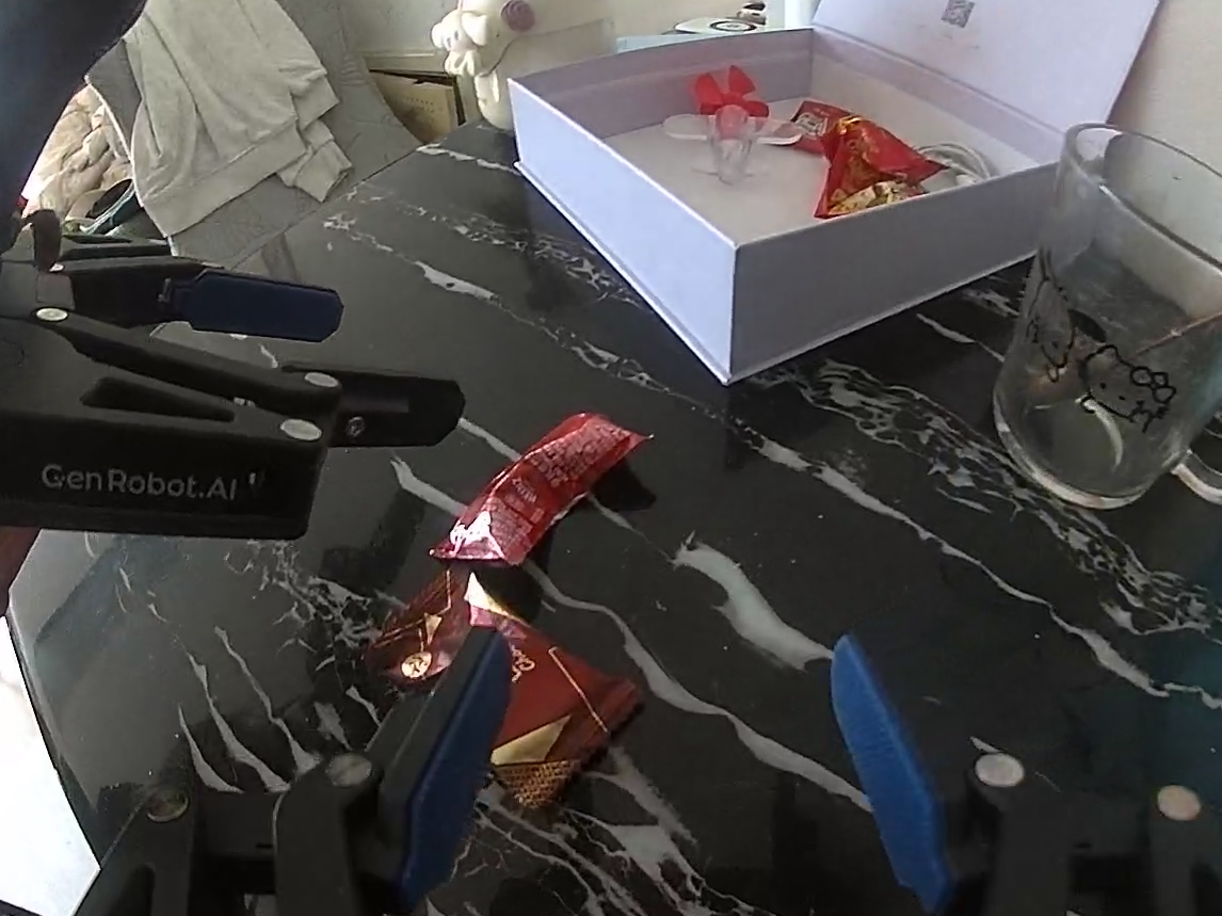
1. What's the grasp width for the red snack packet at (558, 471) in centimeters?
2.3 cm
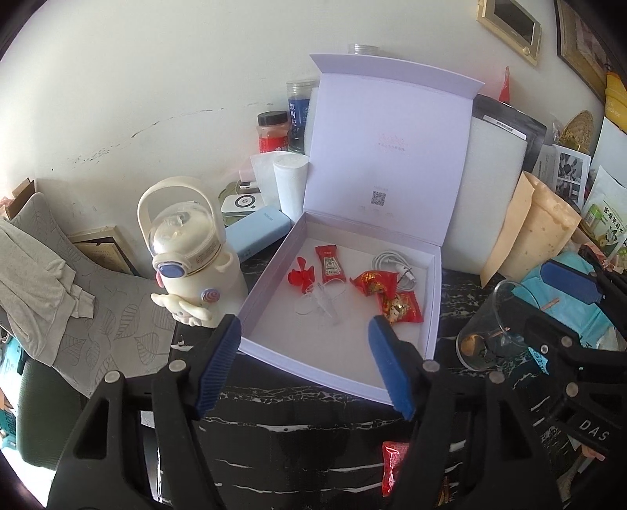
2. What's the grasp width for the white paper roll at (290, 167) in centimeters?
4.7 cm
